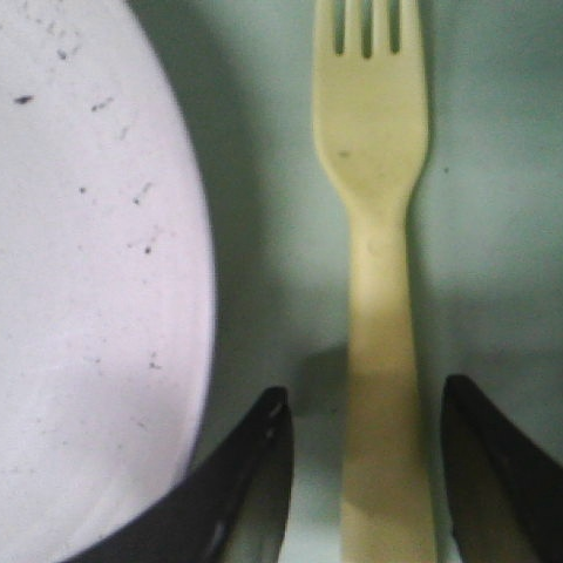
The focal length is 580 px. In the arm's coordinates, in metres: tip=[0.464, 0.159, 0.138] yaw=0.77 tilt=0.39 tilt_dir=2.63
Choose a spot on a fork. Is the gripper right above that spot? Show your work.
Fork: at (368, 88)
Going straight down, the gripper lands at: (378, 420)
Offset right in the picture ≈ 0.000 m
Offset up in the picture ≈ 0.070 m
Picture right, in the arm's axes = (cos(yaw), sin(yaw)) = (cos(0.77), sin(0.77)) = (0.718, 0.696)
Picture up, in the arm's axes = (-sin(yaw), cos(yaw)) = (-0.696, 0.718)
Move = offset right × picture right + offset up × picture up = 0.000 × (0.718, 0.696) + 0.070 × (-0.696, 0.718) = (-0.049, 0.050) m
Target = tip + move = (0.464, 0.159) + (-0.049, 0.050) = (0.415, 0.209) m
Length of the move = √((-0.049)² + 0.050²) = 0.070 m
Lined up (within 0.02 m)? 0.070 ≥ 0.02, so no
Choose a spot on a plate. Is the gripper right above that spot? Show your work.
Plate: at (102, 257)
Going straight down, the gripper lands at: (378, 420)
Offset right in the picture ≈ -0.061 m
Offset up in the picture ≈ 0.036 m
Picture right, in the arm's axes = (cos(yaw), sin(yaw)) = (cos(0.77), sin(0.77)) = (0.718, 0.696)
Picture up, in the arm's axes = (-sin(yaw), cos(yaw)) = (-0.696, 0.718)
Move = offset right × picture right + offset up × picture up = -0.061 × (0.718, 0.696) + 0.036 × (-0.696, 0.718) = (-0.069, -0.017) m
Target = tip + move = (0.464, 0.159) + (-0.069, -0.017) = (0.395, 0.142) m
Length of the move = √((-0.069)² + (-0.017)²) = 0.071 m
Lined up (within 0.02 m)? 0.071 ≥ 0.02, so no
